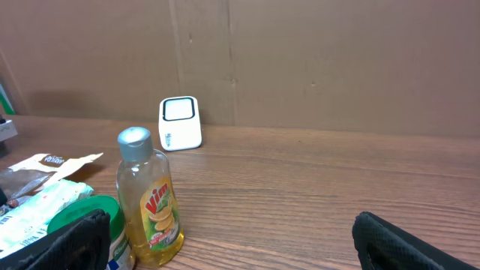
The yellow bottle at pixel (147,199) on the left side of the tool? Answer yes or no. yes
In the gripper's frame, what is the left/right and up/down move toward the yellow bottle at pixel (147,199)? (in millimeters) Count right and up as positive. -93, -93
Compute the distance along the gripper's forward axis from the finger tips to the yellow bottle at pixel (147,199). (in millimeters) 125
